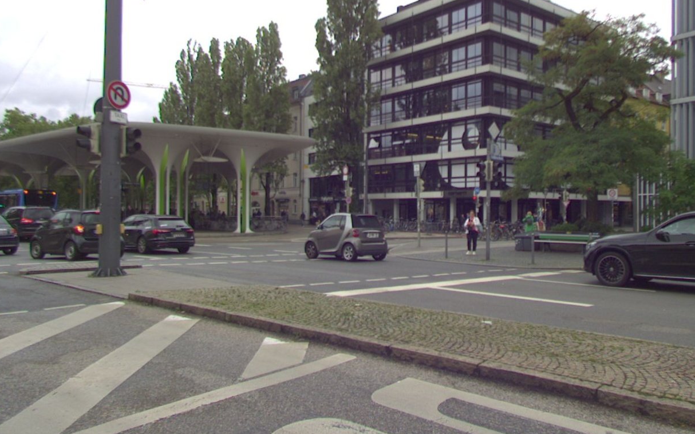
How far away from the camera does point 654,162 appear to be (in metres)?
20.9

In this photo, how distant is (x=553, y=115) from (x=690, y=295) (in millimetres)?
16620

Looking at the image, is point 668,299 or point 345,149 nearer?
point 668,299

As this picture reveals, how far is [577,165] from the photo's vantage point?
62.3ft

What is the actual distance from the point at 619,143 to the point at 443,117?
3408cm

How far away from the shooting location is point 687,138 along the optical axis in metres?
34.1

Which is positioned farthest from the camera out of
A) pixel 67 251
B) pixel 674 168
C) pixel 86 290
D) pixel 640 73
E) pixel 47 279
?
pixel 674 168

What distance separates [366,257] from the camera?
57.9 ft

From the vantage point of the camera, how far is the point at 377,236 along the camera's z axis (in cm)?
1778

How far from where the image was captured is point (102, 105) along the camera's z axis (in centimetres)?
1245

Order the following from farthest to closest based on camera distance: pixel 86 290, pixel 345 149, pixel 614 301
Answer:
pixel 345 149 → pixel 86 290 → pixel 614 301

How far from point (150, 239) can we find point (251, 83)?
178 ft

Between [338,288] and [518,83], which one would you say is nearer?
[338,288]

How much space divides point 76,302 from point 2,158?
2098 inches

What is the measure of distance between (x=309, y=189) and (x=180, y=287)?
210ft

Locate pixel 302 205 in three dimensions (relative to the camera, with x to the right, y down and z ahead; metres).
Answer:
(-5.74, -1.48, 75.44)

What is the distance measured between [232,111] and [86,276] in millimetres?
68564

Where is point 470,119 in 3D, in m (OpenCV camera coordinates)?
(11.34, -8.66, 51.40)

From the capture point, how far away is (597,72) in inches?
754

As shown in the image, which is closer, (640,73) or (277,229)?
(640,73)

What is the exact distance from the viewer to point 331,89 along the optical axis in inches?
2189

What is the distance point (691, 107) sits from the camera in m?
33.8

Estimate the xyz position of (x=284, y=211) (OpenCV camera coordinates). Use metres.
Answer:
(-8.52, -0.80, 79.80)
